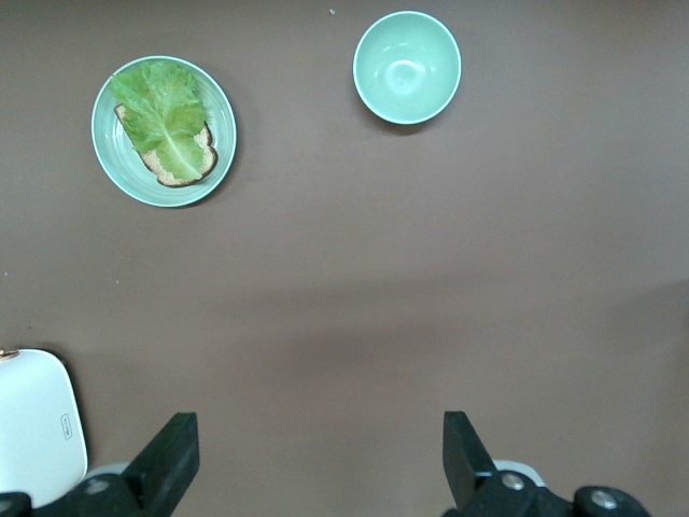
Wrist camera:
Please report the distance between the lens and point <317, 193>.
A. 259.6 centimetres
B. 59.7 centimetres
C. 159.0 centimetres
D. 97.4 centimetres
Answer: B
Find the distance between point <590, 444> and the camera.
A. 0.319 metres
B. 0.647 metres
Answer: B
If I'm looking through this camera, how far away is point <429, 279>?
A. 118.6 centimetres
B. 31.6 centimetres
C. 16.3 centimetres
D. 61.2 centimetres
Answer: D
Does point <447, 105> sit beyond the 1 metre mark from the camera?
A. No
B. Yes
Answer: A
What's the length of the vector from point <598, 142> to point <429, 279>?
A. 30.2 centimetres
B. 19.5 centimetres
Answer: A
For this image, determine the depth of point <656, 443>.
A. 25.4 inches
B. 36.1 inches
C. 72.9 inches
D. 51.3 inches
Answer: A
